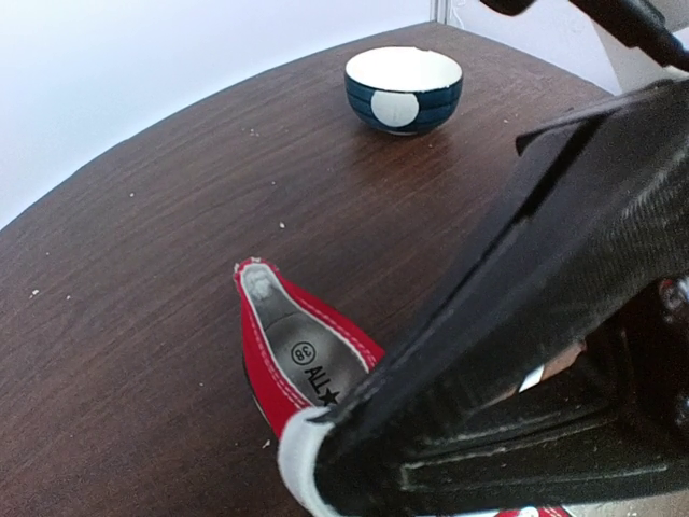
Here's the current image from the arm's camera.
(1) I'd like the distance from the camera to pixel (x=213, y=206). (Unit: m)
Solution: about 0.292 m
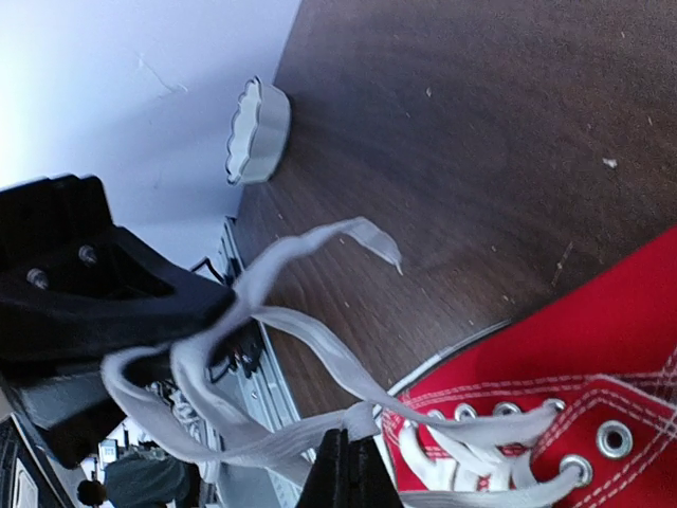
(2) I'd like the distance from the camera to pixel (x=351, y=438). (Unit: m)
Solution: about 0.080 m
